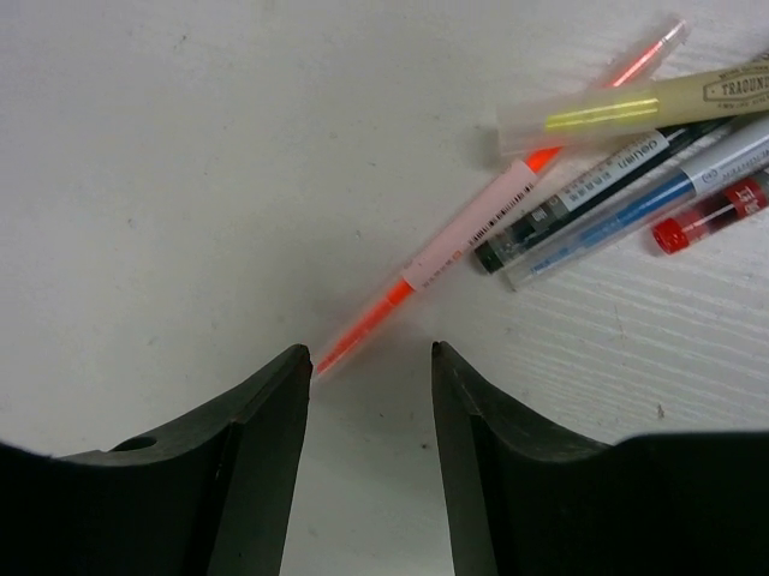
> If some code reports x(the blue pen at (740,155)) > x(the orange pen at (508,197)) for this photo, which way across the image, left or right, does its x-axis run?
right
> Compared with the orange pen at (508,197), which side edge of the frame is the blue pen at (740,155) farther from, left or right?
left
> Was the camera aimed too far left to have the yellow pen at (604,113) centred?
yes
